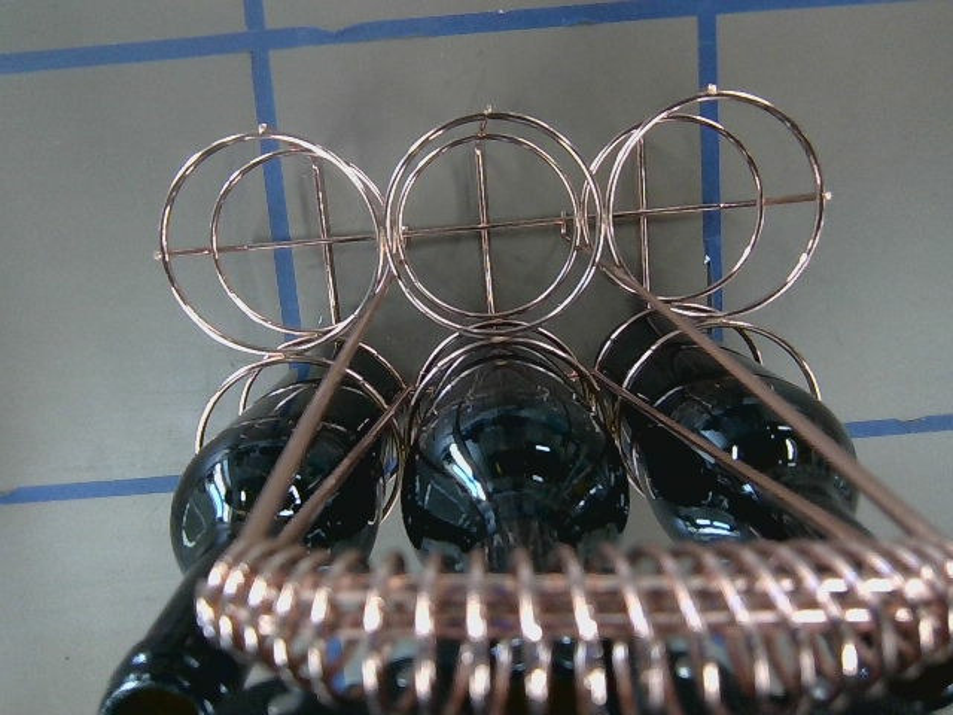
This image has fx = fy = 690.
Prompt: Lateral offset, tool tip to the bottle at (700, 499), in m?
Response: Probably 0.06 m right.

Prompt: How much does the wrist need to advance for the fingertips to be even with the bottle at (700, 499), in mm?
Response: Around 81 mm forward.

